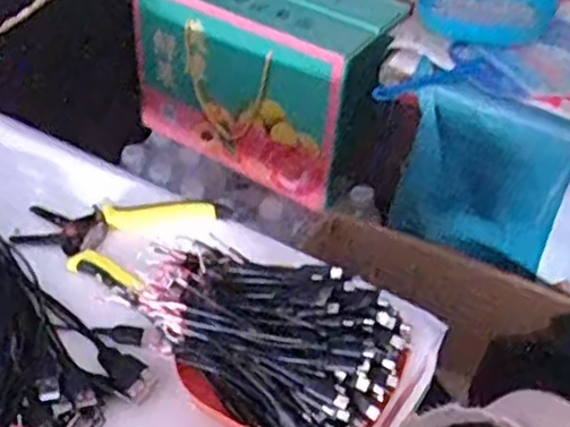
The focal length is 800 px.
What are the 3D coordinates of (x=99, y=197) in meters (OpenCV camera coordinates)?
(-0.155, -0.013, 0.659)

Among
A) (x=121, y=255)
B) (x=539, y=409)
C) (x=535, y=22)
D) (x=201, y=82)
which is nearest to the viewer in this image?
(x=539, y=409)

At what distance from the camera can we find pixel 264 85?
1001 mm

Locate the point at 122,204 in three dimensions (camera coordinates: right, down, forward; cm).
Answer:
(-13.4, -0.8, 65.6)

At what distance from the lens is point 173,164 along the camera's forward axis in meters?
1.150

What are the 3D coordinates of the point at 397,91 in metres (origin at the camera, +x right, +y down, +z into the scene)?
(0.104, -0.114, 0.765)

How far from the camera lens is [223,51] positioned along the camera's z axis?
100.9cm

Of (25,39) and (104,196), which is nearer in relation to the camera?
(104,196)

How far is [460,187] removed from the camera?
84.2 cm

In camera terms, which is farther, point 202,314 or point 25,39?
point 25,39

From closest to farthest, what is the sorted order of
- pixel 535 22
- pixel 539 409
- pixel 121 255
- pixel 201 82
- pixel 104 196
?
pixel 539 409 < pixel 121 255 < pixel 104 196 < pixel 535 22 < pixel 201 82

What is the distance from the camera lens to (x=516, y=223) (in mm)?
849

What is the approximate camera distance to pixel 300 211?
1.111 metres

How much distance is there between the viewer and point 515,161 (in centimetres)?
78.9

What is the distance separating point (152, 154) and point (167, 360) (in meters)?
0.691

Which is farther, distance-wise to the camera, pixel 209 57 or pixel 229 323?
pixel 209 57

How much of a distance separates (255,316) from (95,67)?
73.6 centimetres

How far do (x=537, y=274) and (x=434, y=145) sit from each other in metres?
0.178

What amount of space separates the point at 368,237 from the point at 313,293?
415 millimetres

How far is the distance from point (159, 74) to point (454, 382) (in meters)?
0.566

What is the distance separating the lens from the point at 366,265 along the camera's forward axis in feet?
3.088

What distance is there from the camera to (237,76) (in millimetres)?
1021

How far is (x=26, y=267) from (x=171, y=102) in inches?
22.62
